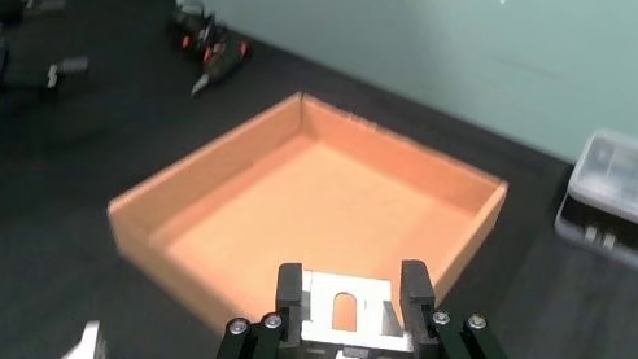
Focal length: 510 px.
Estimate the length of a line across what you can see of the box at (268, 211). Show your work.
Physical size: about 27.9 cm
Edge pixels: (112, 230), (505, 184)
Apparent size = sqrt((505 - 112)^2 + (230 - 184)^2) = 396 px
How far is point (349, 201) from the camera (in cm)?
40.9
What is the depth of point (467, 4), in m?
0.754
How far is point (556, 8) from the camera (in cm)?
67.4
